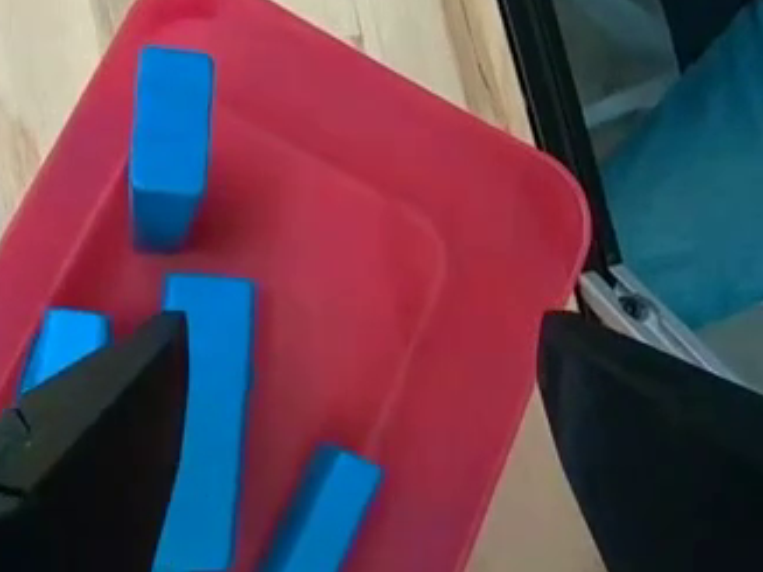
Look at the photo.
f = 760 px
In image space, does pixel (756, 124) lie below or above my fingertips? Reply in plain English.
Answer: In the photo, pixel (756, 124) is above the fingertips.
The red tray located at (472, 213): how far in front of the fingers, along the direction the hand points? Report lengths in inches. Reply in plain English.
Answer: The fingertips would draw even with the red tray located at (472, 213) after a forward move of 4.6 inches.
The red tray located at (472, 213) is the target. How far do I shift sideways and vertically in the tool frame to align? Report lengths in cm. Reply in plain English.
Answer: Aligning the claw with the red tray located at (472, 213) in the end effector's frame takes 4.4 centimeters to the right and 2.0 centimeters down.
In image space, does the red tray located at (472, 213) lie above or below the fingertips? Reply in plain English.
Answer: In the shot, the red tray located at (472, 213) is above the fingertips.
